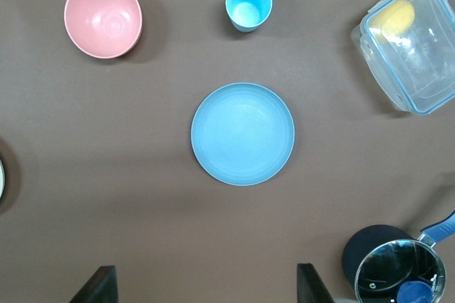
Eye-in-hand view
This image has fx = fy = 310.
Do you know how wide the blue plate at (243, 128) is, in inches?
About 7.9 in.
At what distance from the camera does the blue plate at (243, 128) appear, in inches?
About 23.9 in.
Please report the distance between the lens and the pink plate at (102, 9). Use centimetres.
About 56.0 cm.
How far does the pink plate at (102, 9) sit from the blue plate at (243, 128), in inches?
About 13.5 in.
